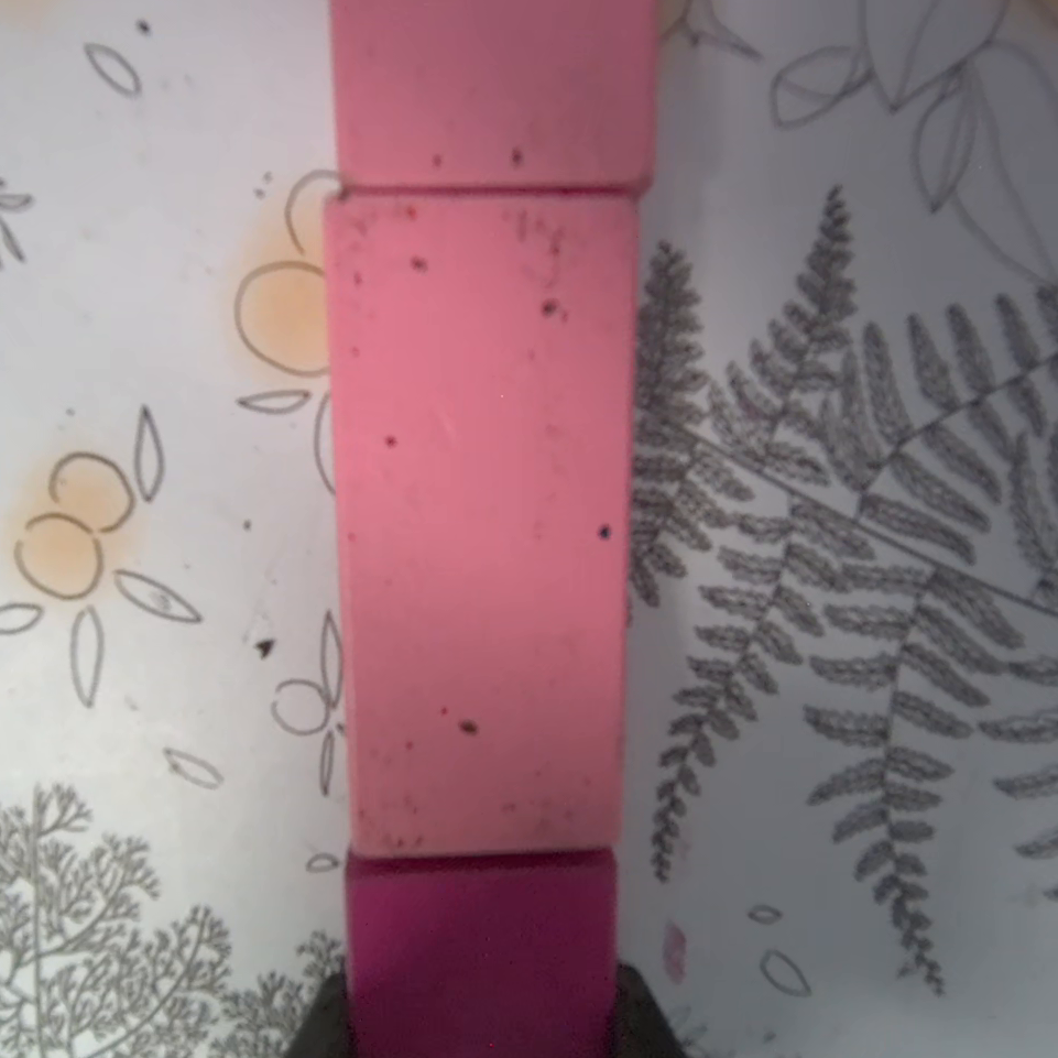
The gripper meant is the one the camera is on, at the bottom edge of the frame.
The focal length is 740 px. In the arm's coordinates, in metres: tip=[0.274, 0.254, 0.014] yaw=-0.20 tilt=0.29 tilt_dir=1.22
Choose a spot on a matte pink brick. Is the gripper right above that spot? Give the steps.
Matte pink brick: pixel (489, 22)
Spot straight below the gripper: (478, 1012)
Gap right in the image ≈ -0.001 m
Gap up in the image ≈ 0.101 m
Image right, in the arm's axes = (cos(yaw), sin(yaw)) = (cos(-0.20), sin(-0.20)) = (0.980, -0.199)
Image up, in the arm's axes = (-sin(yaw), cos(yaw)) = (0.199, 0.980)
Move = gap right × image right + gap up × image up = -0.001 × (0.980, -0.199) + 0.101 × (0.199, 0.980) = (0.019, 0.099) m
Goal = tip + move = (0.274, 0.254) + (0.019, 0.099) = (0.293, 0.353) m
Distance to move = √(0.019² + 0.099²) = 0.101 m
Lined up (within 0.02 m)? 0.101 ≥ 0.02, so no
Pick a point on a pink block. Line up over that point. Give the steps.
Pink block: pixel (445, 380)
Spot straight below the gripper: (478, 1012)
Gap right in the image ≈ -0.005 m
Gap up in the image ≈ 0.073 m
Image right, in the arm's axes = (cos(yaw), sin(yaw)) = (cos(-0.20), sin(-0.20)) = (0.980, -0.199)
Image up, in the arm's axes = (-sin(yaw), cos(yaw)) = (0.199, 0.980)
Move = gap right × image right + gap up × image up = -0.005 × (0.980, -0.199) + 0.073 × (0.199, 0.980) = (0.010, 0.073) m
Goal = tip + move = (0.274, 0.254) + (0.010, 0.073) = (0.284, 0.327) m
Distance to move = √(0.010² + 0.073²) = 0.074 m
Lined up to begin with (within 0.02 m)? 0.074 ≥ 0.02, so no
